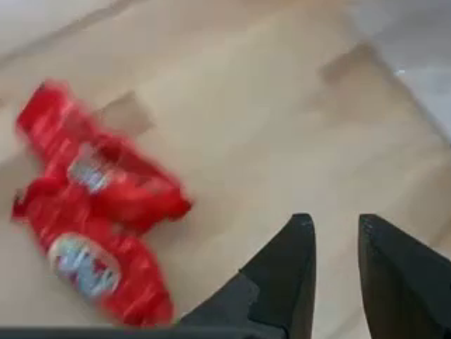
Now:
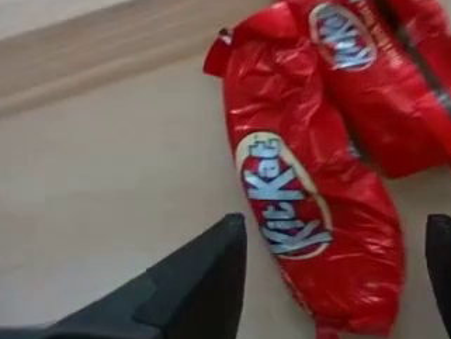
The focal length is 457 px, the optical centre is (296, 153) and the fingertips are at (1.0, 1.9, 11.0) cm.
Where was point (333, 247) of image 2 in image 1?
[124, 278]
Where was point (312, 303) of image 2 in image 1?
[122, 313]
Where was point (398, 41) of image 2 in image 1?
[119, 167]
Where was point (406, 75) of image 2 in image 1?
[128, 181]
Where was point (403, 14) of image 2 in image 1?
[118, 154]
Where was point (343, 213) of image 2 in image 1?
[123, 258]
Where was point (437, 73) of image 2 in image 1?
[142, 175]
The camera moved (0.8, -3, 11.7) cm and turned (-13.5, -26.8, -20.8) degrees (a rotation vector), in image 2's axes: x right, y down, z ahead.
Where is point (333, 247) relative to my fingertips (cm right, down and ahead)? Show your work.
In image 1: (124, 278)
Lens distortion: small
With the camera's turn undone = (124, 278) rotated by (13.5, 26.8, 20.8) degrees = (332, 138)
Parallax in y = 138 - 247 = -109 px
Pixels from centre = 138 - 153 = -15 px
Depth = (focal length · move down - pixels from centre · move ahead) / parallax = (457 · (-3) - (-15) · 11.7) / (-109) = (-1371 - (-175.5)) / (-109) = -1195.5 / (-109) = 11.0 cm
Right of the camera = (x - centre x) · depth / focal length = (333 - 296) · 11.0 / 457 = 0.9 cm
Down from the camera = (y - centre y) · depth / focal length = (247 - 153) · 11.0 / 457 = 2.3 cm
From the fingertips = (right, down, depth) - fingertips = (0.9, 2.3, 11.0) - (1.0, 1.9, 11.0) = (-0.1, 0.4, 0.0) cm
Between the fingers? yes
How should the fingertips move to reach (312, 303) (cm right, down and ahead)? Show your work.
In image 1: (122, 313)
Lens distortion: small
With the camera's turn undone = (122, 313) rotated by (13.5, 26.8, 20.8) degrees = (321, 166)
Parallax in y = 166 - 303 = -137 px
Pixels from centre = 166 - 153 = 13 px
Depth = (focal length · move down - pixels from centre · move ahead) / parallax = (457 · (-3) - 13 · 11.7) / (-137) = (-1371 - 152.1) / (-137) = -1523.1 / (-137) = 11.1 cm
Right of the camera = (x - centre x) · depth / focal length = (312 - 296) · 11.1 / 457 = 0.4 cm
Down from the camera = (y - centre y) · depth / focal length = (303 - 153) · 11.1 / 457 = 3.6 cm
From the fingertips = (right, down, depth) - fingertips = (0.4, 3.6, 11.1) - (1.0, 1.9, 11.0) = (-0.6, 1.7, 0.1) cm
Between the fingers? maybe
